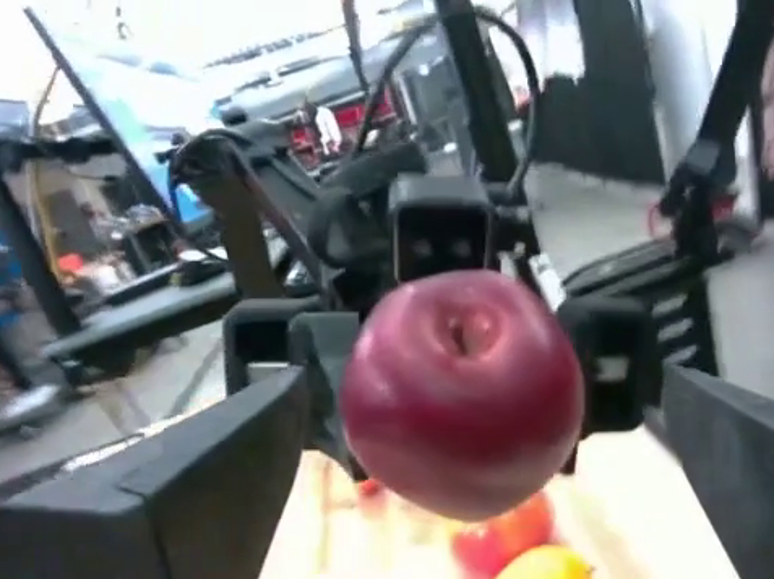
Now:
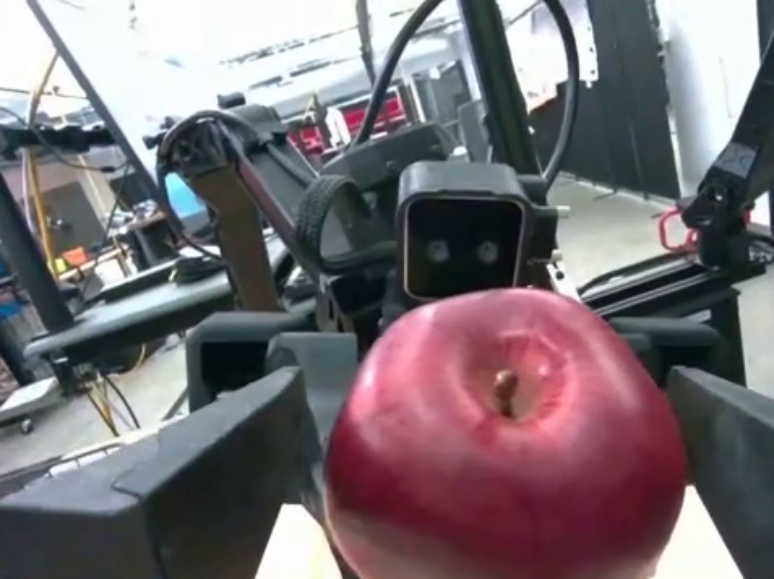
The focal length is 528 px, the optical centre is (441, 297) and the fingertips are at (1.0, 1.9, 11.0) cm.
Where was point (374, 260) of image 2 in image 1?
[369, 257]
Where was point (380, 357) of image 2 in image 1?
[375, 322]
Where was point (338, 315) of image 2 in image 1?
[339, 305]
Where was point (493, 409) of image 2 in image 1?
[453, 350]
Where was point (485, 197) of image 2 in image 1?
[457, 205]
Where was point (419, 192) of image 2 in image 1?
[405, 202]
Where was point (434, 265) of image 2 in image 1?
[419, 259]
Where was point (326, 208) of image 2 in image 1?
[330, 216]
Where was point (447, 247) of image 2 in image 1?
[429, 245]
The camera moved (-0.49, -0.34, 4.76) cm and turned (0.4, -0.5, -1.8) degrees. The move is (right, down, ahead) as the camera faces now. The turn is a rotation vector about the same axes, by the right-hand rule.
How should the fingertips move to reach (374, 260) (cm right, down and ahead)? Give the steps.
Same point in image 1: (369, 257)
Lens distortion: small
Corrected for the turn = (369, 257) rotated by (-0.4, 0.5, 1.8) degrees = (375, 259)
Parallax in x = 375 - 374 = 1 px, too small to triangulate
Estimated depth: about 25.5 cm
Right of the camera = (x - centre x) * depth / focal length = (374 - 441) * 25.5 / 528 = -3.2 cm
Down from the camera = (y - centre y) * depth / focal length = (260 - 297) * 25.5 / 528 = -1.8 cm
From the fingertips = (right, down, depth) - fingertips = (-3.2, -1.8, 25.5) - (1.0, 1.9, 11.0) = (-4.2, -3.7, 14.5) cm
Between the fingers? no
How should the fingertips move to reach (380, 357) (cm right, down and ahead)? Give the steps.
Same point in image 1: (375, 322)
Lens distortion: small
Corrected for the turn = (375, 322) rotated by (-0.4, 0.5, 1.8) degrees = (379, 324)
Parallax in y = 324 - 357 = -33 px
Pixels from centre = 324 - 297 = 27 px
Depth = (focal length * move down - pixels from centre * move ahead) / parallax = (528 * (-0.34) - 27 * 4.76) / (-33) = (-179.52 - 128.52) / (-33) = -308.04 / (-33) = 9.3 cm
Right of the camera = (x - centre x) * depth / focal length = (380 - 441) * 9.3 / 528 = -1.1 cm
Down from the camera = (y - centre y) * depth / focal length = (357 - 297) * 9.3 / 528 = 1.1 cm
From the fingertips = (right, down, depth) - fingertips = (-1.1, 1.1, 9.3) - (1.0, 1.9, 11.0) = (-2.1, -0.8, -1.7) cm
Between the fingers? maybe
